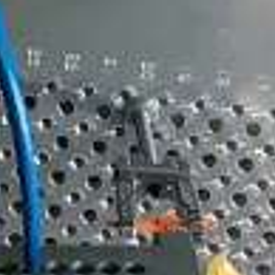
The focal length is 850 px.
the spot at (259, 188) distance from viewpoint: 47 cm
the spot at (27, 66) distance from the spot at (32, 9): 3 cm
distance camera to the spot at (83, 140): 46 cm
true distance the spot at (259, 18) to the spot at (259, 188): 9 cm
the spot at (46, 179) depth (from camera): 46 cm
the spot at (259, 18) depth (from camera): 45 cm
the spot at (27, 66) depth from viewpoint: 45 cm
